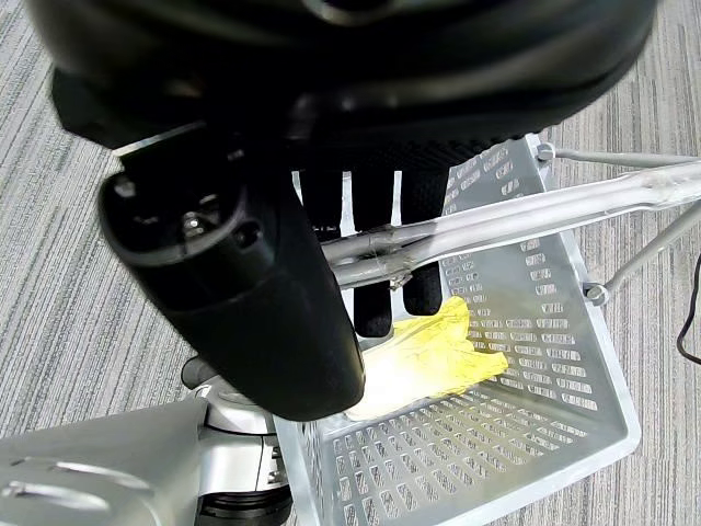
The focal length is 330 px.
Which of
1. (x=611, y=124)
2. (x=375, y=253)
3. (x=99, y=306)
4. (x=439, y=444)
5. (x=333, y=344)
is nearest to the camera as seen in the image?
(x=333, y=344)

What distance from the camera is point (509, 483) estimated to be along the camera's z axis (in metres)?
0.285

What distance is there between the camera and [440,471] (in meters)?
0.323

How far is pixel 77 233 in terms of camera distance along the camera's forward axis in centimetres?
58.6

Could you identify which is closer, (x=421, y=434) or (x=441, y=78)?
(x=441, y=78)

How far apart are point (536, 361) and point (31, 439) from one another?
1.400ft

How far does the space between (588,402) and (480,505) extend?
15.1 centimetres

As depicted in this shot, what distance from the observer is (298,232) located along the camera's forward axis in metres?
0.062

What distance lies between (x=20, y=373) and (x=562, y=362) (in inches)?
31.17

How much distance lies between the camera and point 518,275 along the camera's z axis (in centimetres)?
37.3

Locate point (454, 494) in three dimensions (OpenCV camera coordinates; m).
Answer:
(0.093, 0.196, 0.291)

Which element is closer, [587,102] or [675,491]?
[587,102]

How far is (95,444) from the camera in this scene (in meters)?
0.159

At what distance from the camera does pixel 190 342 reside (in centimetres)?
6.1

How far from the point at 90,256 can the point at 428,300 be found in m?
0.667

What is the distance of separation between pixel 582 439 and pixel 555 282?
0.150 meters

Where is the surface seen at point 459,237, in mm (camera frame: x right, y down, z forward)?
(37, -12, 111)

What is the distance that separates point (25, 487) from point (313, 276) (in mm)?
147

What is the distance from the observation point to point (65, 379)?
547mm

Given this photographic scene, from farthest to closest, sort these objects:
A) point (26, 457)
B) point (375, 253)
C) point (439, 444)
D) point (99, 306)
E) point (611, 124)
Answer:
point (611, 124), point (99, 306), point (439, 444), point (26, 457), point (375, 253)

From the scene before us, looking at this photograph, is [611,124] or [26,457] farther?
[611,124]

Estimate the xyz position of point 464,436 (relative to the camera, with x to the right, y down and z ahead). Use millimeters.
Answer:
(129, 183, 367)

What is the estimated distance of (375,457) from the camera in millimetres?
373
